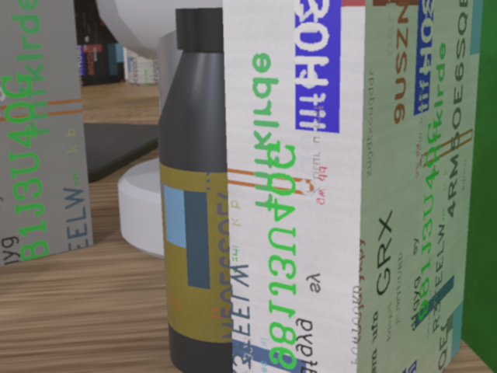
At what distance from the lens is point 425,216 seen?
196mm

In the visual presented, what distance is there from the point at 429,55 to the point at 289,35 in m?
0.05

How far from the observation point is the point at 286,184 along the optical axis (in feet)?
0.55

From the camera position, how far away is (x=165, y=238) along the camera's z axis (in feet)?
0.77

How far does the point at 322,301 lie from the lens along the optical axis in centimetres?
16.8

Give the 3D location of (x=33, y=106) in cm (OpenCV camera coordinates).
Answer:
(-10.7, -3.9, 33.4)

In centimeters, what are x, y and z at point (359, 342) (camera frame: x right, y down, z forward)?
(2.7, 3.8, 16.7)

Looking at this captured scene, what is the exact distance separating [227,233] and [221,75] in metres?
0.05

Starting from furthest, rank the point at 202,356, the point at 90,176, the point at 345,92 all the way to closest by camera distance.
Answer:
the point at 90,176 > the point at 202,356 > the point at 345,92

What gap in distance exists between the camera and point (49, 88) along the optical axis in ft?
1.10

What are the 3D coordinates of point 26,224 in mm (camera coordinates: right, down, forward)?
(-113, 20, 344)

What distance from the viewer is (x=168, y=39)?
343 millimetres

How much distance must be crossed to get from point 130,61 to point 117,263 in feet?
3.15

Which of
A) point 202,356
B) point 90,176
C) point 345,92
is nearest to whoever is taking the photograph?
point 345,92

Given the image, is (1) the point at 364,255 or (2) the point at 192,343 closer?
(1) the point at 364,255

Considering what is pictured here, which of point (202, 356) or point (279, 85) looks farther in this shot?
point (202, 356)

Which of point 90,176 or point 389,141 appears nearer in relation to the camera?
point 389,141

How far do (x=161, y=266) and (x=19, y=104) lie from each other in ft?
0.35

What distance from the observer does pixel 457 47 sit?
0.20 meters

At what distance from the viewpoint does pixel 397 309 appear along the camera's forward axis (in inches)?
7.35

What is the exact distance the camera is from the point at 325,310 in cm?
16.8

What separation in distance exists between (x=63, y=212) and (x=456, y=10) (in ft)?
0.76

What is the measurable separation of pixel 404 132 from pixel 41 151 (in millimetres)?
221
